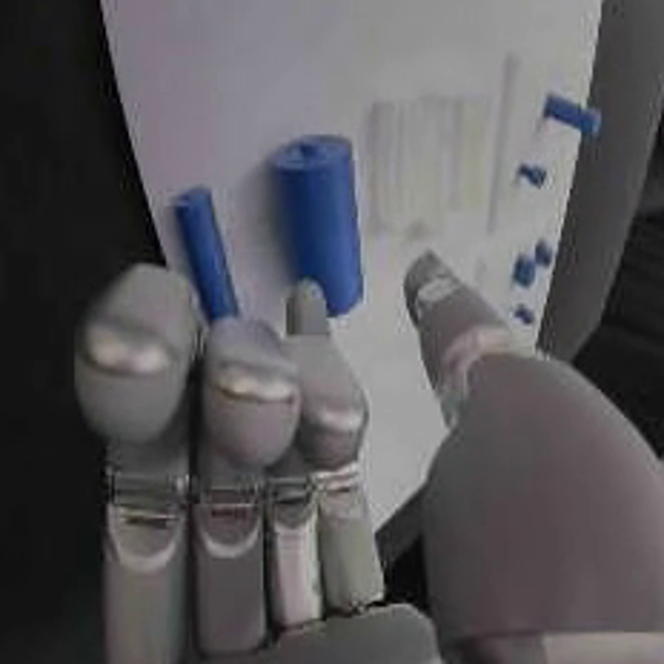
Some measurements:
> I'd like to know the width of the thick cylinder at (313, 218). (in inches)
About 1.2 in.
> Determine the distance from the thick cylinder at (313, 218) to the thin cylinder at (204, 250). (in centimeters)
About 4.2 cm.
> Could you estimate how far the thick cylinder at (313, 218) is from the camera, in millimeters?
Looks like 141 mm.
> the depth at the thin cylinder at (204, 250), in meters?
About 0.128 m.
